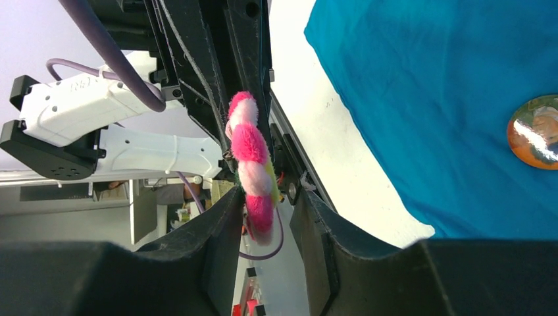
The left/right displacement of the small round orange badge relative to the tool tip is 6.2 inches right.
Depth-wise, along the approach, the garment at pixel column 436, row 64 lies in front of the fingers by 5.2 inches.
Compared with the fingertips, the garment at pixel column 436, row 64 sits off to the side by 5.4 inches right.
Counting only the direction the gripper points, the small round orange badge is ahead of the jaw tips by 1.7 inches.
